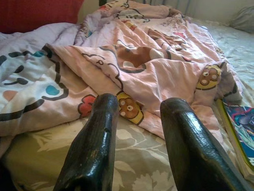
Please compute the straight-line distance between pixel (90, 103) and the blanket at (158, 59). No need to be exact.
21 centimetres.
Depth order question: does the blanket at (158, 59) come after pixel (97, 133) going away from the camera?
Yep.
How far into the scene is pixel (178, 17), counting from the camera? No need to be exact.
104 centimetres.
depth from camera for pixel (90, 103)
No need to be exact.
32 centimetres.
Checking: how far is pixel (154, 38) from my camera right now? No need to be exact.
70 centimetres.
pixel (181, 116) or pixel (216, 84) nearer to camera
Pixel (181, 116).
